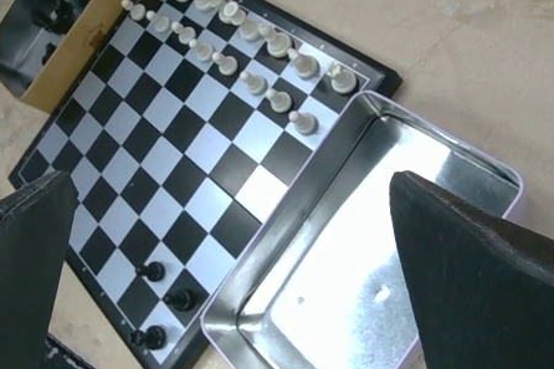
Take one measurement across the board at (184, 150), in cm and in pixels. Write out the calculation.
True size ≈ 28.1 cm
Edge pixels: (84, 285), (286, 13)
Apparent size = sqrt((286 - 84)^2 + (285 - 13)^2) = 339 px
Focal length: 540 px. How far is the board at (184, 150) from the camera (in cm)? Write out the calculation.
Distance = focal length * true size / apparent size = 540 * 28.1 / 339 = 44.8 cm
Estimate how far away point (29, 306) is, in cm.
11.6
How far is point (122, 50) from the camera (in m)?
0.519
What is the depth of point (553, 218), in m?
0.312
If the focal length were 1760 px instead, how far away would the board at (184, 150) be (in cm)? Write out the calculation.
Distance = focal length * true size / apparent size = 1760 * 28.1 / 339 = 145.9 cm
